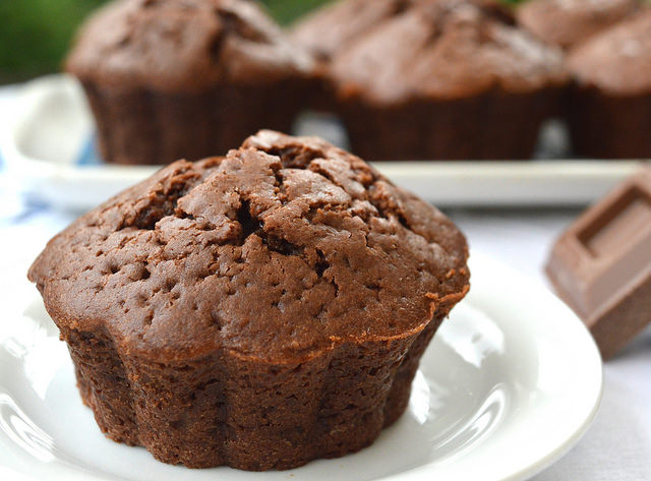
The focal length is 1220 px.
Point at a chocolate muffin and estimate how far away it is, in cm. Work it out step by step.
Pixel: (251, 305)
Opposite edges: (62, 336), (468, 272)
Size in the image = sqrt((468 - 62)^2 + (336 - 272)^2) = 411 px
Physical size ≈ 7.3 cm
Distance from the camera = focal length * physical size / size in the image = 1220 * 7.3 / 411 = 21.7 cm
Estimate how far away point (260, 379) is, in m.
0.21
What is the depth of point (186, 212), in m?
0.22
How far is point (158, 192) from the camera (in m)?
0.23
